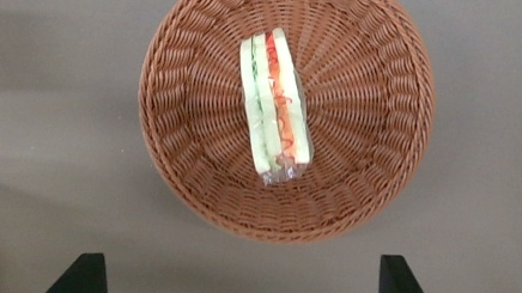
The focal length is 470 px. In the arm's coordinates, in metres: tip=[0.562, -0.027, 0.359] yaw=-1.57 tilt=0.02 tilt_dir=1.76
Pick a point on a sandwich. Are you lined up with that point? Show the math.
Sandwich: at (275, 120)
Spot straight below the gripper: (270, 124)
Offset right in the image ≈ 0.005 m
Offset up in the image ≈ 0.003 m
Image right, in the arm's axes = (cos(yaw), sin(yaw)) = (cos(-1.57), sin(-1.57)) = (0.001, -1.000)
Image up, in the arm's axes = (-sin(yaw), cos(yaw)) = (1.000, 0.001)
Move = offset right · image right + offset up · image up = 0.005 · (0.001, -1.000) + 0.003 · (1.000, 0.001) = (0.003, -0.005) m
New position = tip + move = (0.562, -0.027) + (0.003, -0.005) = (0.565, -0.032) m
Length of the move = √(0.003² + (-0.005)²) = 0.006 m
Lined up (within 0.02 m)? 0.006 < 0.02, so yes
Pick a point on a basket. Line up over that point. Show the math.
Basket: at (374, 59)
Spot straight below the gripper: (270, 124)
Offset right in the image ≈ 0.108 m
Offset up in the image ≈ 0.050 m
Image right, in the arm's axes = (cos(yaw), sin(yaw)) = (cos(-1.57), sin(-1.57)) = (0.001, -1.000)
Image up, in the arm's axes = (-sin(yaw), cos(yaw)) = (1.000, 0.001)
Move = offset right · image right + offset up · image up = 0.108 · (0.001, -1.000) + 0.050 · (1.000, 0.001) = (0.050, -0.108) m
New position = tip + move = (0.562, -0.027) + (0.050, -0.108) = (0.612, -0.135) m
Length of the move = √(0.050² + (-0.108)²) = 0.119 m
Lined up to begin with (within 0.02 m)? 0.119 ≥ 0.02, so no
